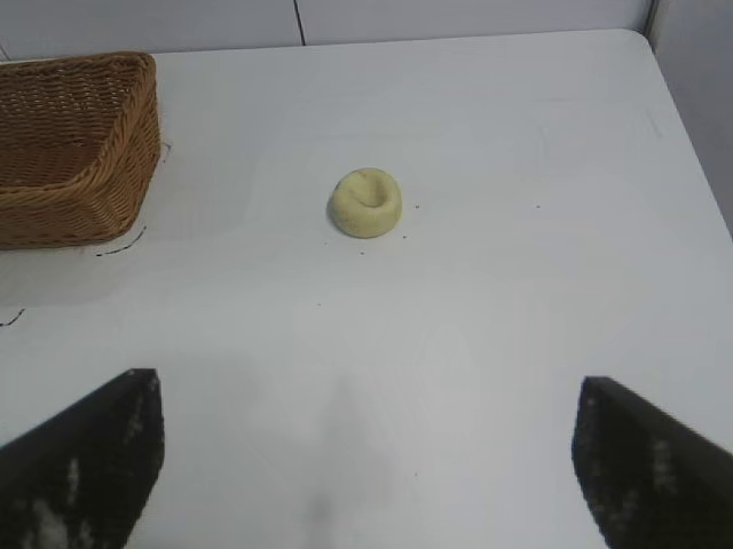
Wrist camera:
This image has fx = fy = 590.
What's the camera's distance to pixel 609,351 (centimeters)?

~40.4 centimeters

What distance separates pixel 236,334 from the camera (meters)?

~0.439 meters

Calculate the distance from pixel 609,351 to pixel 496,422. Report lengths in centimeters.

~9.8 centimeters

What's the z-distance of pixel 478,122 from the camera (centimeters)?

~60.8 centimeters

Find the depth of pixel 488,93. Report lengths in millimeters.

~645 millimeters

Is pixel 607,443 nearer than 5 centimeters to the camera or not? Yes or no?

no

